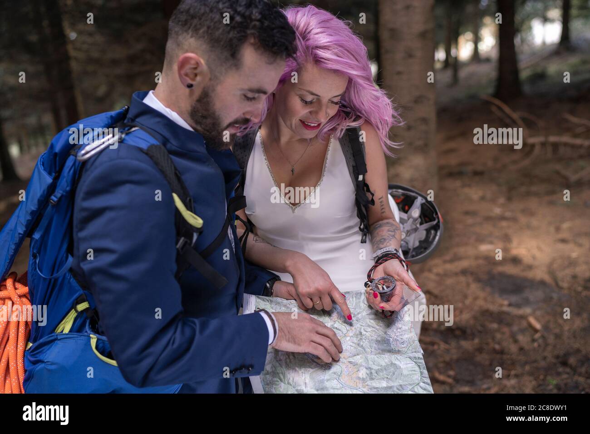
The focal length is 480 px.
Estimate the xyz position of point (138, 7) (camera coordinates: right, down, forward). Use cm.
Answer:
(-285, -382, 879)

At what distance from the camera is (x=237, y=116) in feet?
4.42

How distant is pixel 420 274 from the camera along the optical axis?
4551 millimetres

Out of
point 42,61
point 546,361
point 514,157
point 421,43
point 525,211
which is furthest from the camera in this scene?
point 42,61

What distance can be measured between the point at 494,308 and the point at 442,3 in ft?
39.0

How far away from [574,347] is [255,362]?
305cm

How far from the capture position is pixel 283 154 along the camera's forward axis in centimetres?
232

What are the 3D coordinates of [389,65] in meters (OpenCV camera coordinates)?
(0.81, -1.29, 4.12)

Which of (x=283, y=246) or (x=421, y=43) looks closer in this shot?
(x=283, y=246)

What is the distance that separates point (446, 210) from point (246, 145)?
4.30m

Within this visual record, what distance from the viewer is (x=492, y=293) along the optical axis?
420 cm

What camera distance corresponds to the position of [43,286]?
133 centimetres

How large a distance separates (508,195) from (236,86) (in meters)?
5.97

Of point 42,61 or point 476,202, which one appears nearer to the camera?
point 476,202

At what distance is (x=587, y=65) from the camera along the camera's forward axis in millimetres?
14469

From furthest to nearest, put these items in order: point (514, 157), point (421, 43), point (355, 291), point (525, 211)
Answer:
point (514, 157) > point (525, 211) > point (421, 43) > point (355, 291)

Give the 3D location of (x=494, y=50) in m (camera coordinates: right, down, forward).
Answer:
(12.31, -10.26, 29.77)

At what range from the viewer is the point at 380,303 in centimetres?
179

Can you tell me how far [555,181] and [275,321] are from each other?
255 inches

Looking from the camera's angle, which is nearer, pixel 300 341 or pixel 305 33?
pixel 300 341

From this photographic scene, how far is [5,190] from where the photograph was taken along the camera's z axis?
1266 cm

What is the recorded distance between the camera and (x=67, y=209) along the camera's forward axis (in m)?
1.24

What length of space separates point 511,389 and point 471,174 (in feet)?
16.5
